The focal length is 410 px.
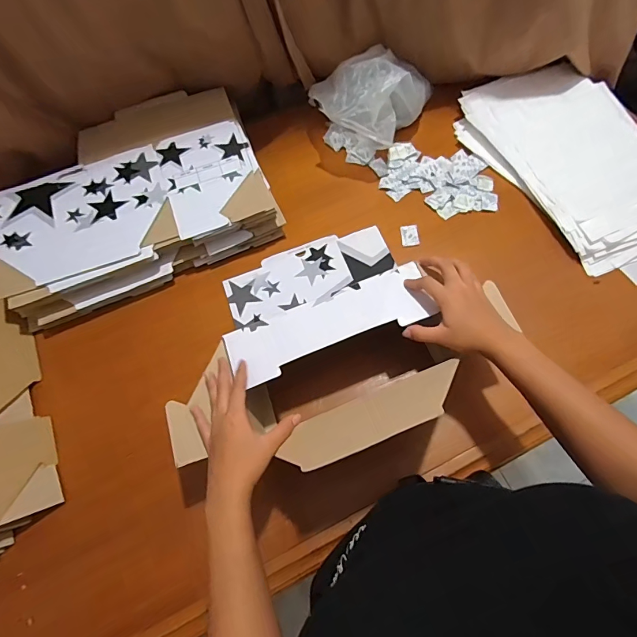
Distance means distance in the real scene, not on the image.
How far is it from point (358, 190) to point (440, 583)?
2.054 ft

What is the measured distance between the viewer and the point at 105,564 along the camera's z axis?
0.560 metres

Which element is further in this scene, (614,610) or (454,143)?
(454,143)

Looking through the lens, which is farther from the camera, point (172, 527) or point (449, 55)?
point (449, 55)

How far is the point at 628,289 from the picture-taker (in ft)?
2.025

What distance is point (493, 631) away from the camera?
1.260 feet

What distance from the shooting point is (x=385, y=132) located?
0.684 meters

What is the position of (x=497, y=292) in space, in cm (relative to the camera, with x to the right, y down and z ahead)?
(23.7, -3.5, 51.7)

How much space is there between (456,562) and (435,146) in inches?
27.58

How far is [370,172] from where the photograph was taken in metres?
0.763

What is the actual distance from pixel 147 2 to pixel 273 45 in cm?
19.5

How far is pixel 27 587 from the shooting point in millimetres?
558

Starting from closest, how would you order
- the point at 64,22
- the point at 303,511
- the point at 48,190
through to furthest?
the point at 303,511
the point at 64,22
the point at 48,190

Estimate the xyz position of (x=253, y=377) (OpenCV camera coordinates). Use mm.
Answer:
(-78, 72, 513)

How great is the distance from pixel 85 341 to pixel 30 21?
0.463m

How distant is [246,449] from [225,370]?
0.360ft

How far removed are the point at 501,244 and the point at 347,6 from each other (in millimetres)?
480

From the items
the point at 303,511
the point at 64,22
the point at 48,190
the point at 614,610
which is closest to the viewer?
the point at 614,610

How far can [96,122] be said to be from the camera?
0.782 metres

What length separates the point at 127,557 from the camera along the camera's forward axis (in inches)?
22.35

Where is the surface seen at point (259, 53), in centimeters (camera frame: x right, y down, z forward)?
(-10.1, -47.2, 72.6)

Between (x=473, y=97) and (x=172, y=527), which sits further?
(x=473, y=97)

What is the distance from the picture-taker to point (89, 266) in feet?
2.178
